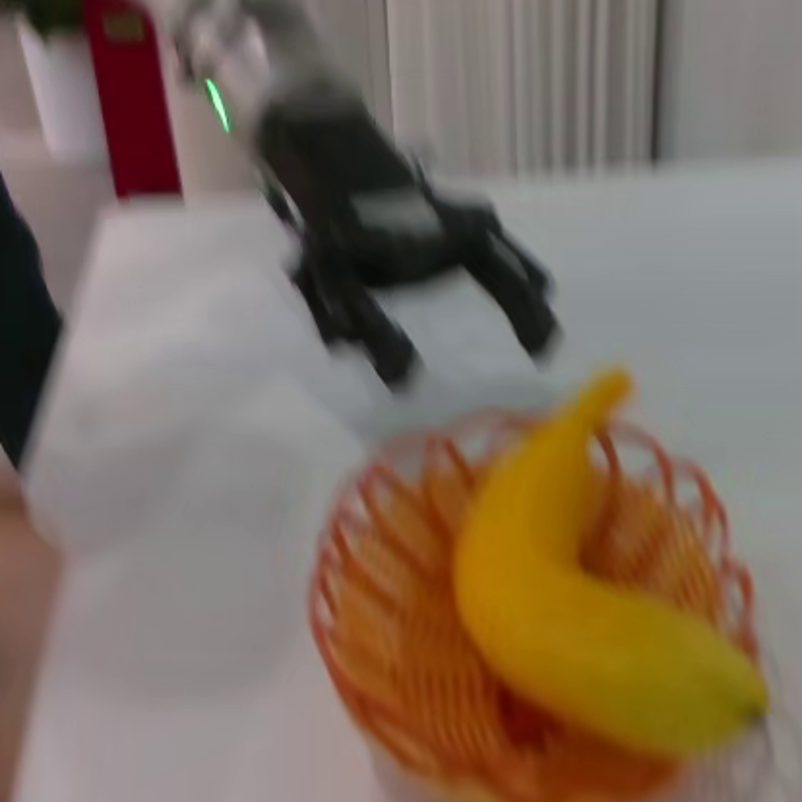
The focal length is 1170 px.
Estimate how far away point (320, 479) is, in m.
0.472
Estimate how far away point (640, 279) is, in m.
0.662
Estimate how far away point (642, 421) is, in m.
0.509
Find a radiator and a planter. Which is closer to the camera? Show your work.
Radiator: pixel (524, 68), depth ≈ 191.2 cm
Planter: pixel (59, 59), depth ≈ 312.7 cm
Comparison: 191.2 < 312.7
Answer: radiator
